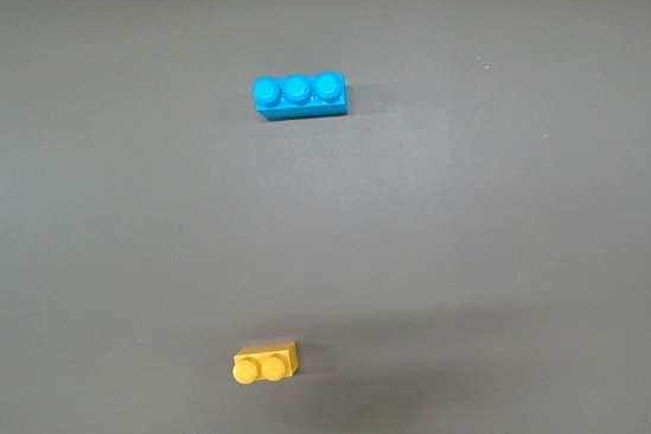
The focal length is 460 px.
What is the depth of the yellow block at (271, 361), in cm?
51.2
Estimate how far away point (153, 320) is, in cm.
54.4
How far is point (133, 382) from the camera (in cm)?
55.3
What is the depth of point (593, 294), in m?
0.543
